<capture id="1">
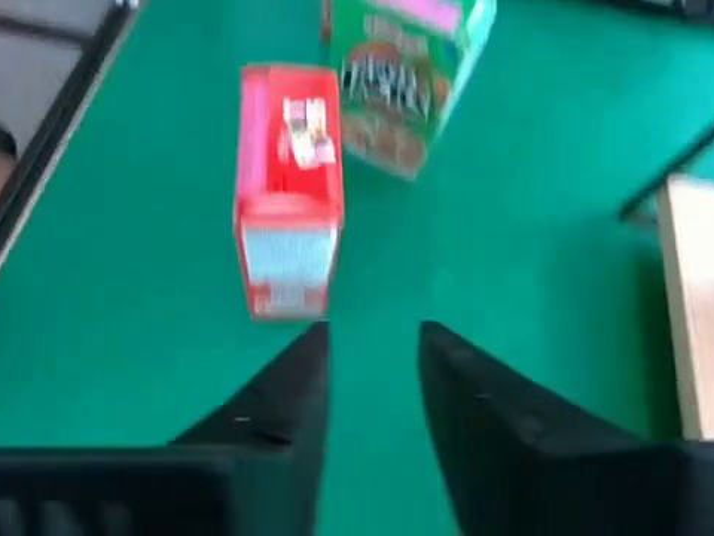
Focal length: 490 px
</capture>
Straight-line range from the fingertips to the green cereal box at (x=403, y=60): 19.0 centimetres.
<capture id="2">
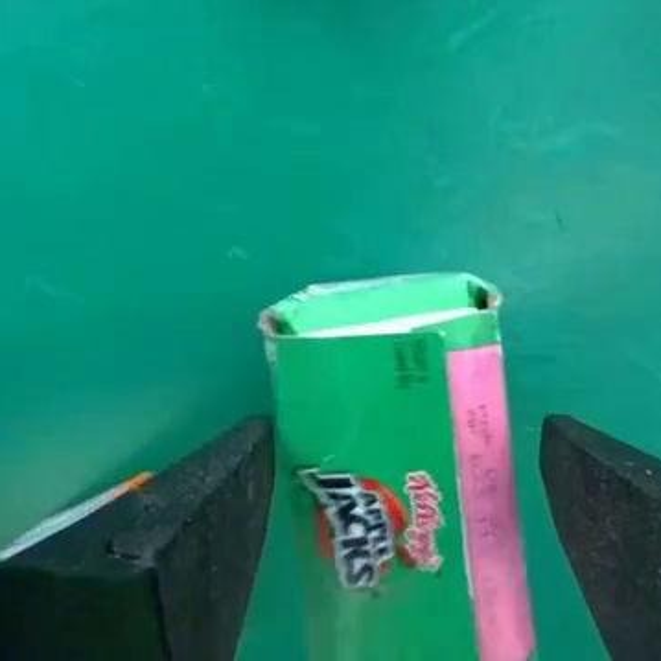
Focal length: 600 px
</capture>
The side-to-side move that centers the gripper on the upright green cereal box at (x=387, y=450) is 0.5 centimetres to the left.
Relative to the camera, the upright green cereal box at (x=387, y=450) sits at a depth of 10.1 centimetres.
